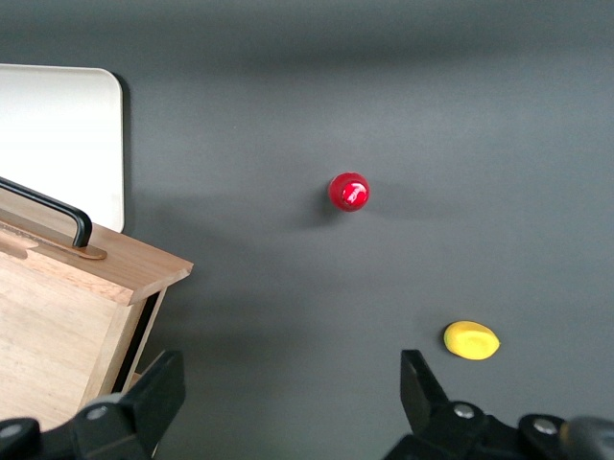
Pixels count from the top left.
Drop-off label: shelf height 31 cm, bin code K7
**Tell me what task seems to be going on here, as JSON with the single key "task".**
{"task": "tabletop tidying or picking up small objects"}

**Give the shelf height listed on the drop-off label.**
31 cm

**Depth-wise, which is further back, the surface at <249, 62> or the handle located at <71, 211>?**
surface at <249, 62>

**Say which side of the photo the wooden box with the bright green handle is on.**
Left side, but its handle is black.

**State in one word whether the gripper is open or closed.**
Open

